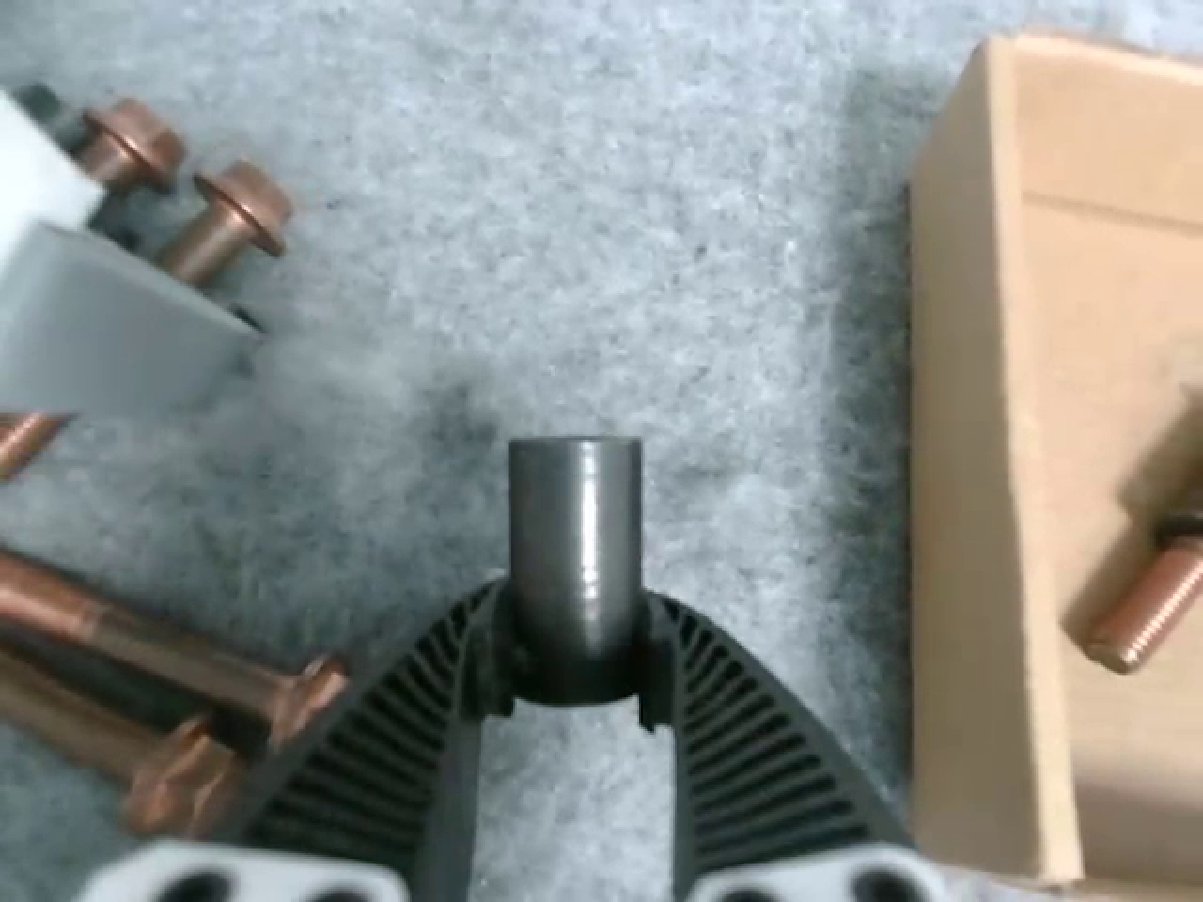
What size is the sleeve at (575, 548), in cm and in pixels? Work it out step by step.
Real size ≈ 3.7 cm
Endpoints: (575, 436), (575, 705)
Size in pixels = 705 - 436 = 269 px
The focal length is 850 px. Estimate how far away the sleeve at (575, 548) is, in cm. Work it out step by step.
Distance = focal length × real size / size in pixels = 850 × 3.7 / 269 = 11.7 cm
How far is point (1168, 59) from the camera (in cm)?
16.8
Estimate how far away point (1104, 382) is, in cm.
18.6
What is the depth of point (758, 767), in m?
0.089
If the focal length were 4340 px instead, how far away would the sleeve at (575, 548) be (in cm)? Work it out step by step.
Distance = focal length × real size / size in pixels = 4340 × 3.7 / 269 = 59.7 cm
